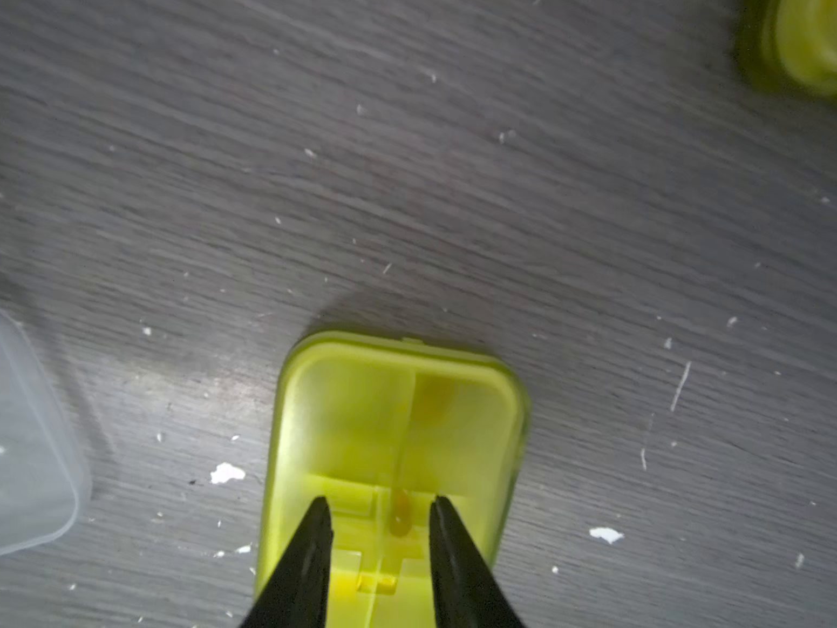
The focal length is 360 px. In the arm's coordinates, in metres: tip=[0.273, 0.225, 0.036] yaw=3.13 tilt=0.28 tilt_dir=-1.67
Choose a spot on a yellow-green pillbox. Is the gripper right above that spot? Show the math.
Yellow-green pillbox: at (393, 428)
Where the gripper would land: (393, 487)
Offset right in the image: about 0.000 m
Offset up in the image: about 0.017 m
Image right, in the arm's axes = (cos(yaw), sin(yaw)) = (cos(3.13), sin(3.13)) = (-1.000, 0.012)
Image up, in the arm's axes = (-sin(yaw), cos(yaw)) = (-0.012, -1.000)
Move = offset right * image right + offset up * image up = 0.000 * (-1.000, 0.012) + 0.017 * (-0.012, -1.000) = (0.000, -0.017) m
Goal = tip + move = (0.273, 0.225) + (0.000, -0.017) = (0.273, 0.208) m
Length of the move = sqrt(0.000^2 + (-0.017)^2) = 0.017 m
Lined up (within 0.02 m)? 0.017 < 0.02, so yes
